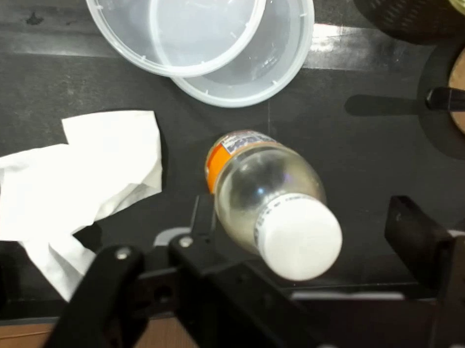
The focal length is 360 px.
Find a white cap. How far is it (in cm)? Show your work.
Position in the image: (298, 228)
Opposite edges: (267, 206), (328, 268)
Span in the image = √((328 − 267)² + (268 − 206)²) = 87 px
Physical span ≈ 3.5 cm
Depth = focal length × physical span / span in the image = 360 × 3.5 / 87 = 14.5 cm
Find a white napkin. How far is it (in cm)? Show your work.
Position in the image: (71, 183)
Opposite edges: (20, 243), (130, 111)
Span in the image = √((130 − 20)² + (243 − 111)²) = 172 px
Physical span ≈ 12.8 cm
Depth = focal length × physical span / span in the image = 360 × 12.8 / 172 = 26.8 cm
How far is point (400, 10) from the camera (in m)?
0.27
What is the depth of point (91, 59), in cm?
25.6
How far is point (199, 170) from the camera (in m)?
0.29
